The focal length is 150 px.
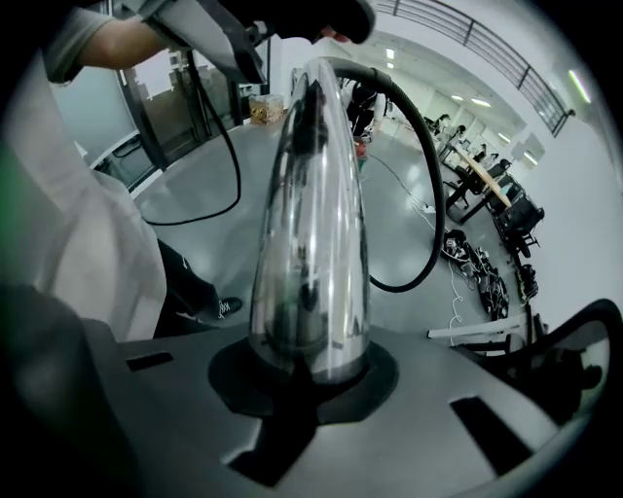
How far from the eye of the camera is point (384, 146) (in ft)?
8.006

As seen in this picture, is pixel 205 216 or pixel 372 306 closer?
pixel 372 306

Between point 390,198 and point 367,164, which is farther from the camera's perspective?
point 367,164

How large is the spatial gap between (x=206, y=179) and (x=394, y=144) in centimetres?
362.0

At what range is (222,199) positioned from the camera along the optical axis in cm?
125.4

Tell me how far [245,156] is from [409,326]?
2484 mm

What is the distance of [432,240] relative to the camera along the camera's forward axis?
132.8 cm

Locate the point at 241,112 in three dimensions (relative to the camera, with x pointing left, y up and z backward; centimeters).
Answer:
(122.1, 242.5, -205.2)

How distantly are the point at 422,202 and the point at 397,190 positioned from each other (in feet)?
1.313

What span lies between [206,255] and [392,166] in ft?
8.790

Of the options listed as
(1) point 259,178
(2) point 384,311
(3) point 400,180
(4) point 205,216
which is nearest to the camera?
(2) point 384,311

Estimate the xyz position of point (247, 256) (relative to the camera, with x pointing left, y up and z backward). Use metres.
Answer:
(0.433, -0.095, -1.016)

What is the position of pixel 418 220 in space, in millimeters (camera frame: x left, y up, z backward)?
(-1261, 262, -1449)

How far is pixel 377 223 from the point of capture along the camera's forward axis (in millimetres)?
1341

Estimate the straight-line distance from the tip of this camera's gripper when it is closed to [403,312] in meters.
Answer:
1.204

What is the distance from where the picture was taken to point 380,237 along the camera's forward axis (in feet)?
4.135

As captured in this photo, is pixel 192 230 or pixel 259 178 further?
pixel 259 178

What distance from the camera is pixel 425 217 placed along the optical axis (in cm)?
149.9

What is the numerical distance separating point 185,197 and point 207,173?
421 millimetres

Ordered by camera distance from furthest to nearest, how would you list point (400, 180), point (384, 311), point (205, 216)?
point (400, 180) > point (205, 216) > point (384, 311)

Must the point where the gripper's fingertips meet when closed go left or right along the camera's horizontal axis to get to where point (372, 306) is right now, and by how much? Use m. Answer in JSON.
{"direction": "right", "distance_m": 0.462}

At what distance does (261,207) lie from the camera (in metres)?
1.250

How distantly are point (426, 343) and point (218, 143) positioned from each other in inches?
135.93

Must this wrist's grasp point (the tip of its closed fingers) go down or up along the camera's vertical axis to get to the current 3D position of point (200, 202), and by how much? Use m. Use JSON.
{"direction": "up", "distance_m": 0.443}

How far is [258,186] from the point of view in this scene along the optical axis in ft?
4.553

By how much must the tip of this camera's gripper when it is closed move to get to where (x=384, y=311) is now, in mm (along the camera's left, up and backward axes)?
(-562, -442, -829)

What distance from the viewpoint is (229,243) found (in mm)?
1046
